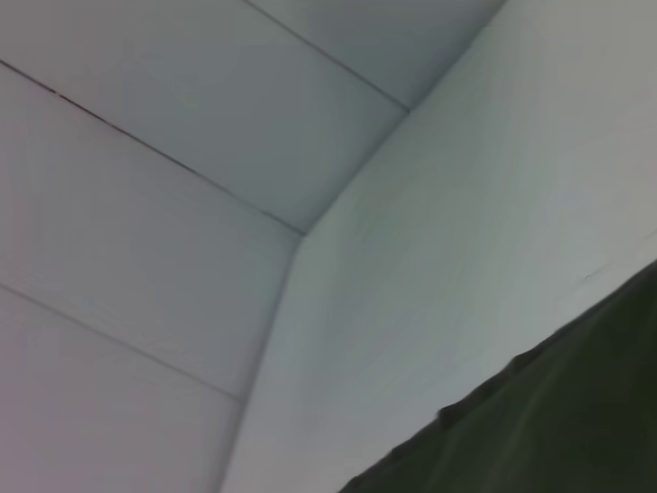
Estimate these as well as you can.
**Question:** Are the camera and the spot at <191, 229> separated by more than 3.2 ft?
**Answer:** yes

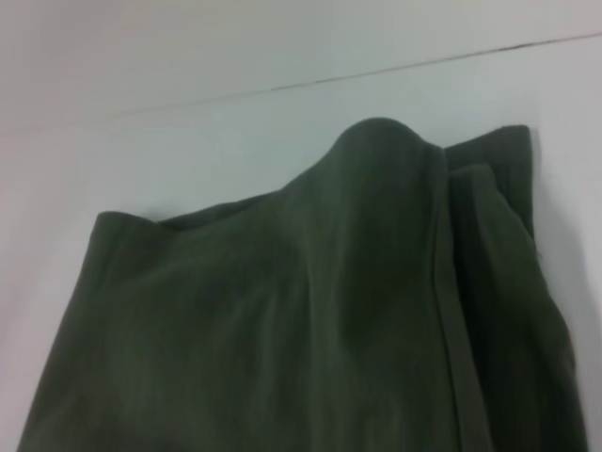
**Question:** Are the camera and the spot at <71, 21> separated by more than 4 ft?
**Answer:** no

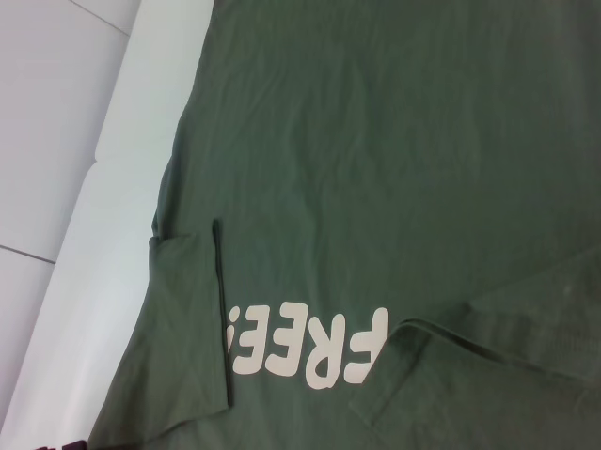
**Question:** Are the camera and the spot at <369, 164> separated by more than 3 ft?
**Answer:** no

